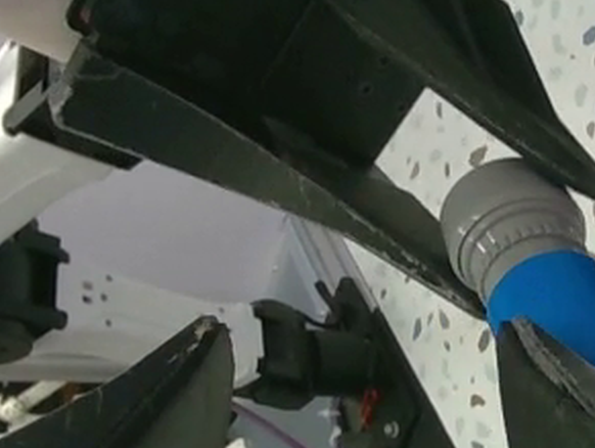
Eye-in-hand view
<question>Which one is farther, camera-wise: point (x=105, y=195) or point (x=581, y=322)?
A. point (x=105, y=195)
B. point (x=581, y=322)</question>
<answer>A. point (x=105, y=195)</answer>
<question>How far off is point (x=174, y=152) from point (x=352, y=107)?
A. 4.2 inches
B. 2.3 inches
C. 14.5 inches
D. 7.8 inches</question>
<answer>B. 2.3 inches</answer>
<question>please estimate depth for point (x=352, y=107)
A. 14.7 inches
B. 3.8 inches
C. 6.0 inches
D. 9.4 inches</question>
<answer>D. 9.4 inches</answer>
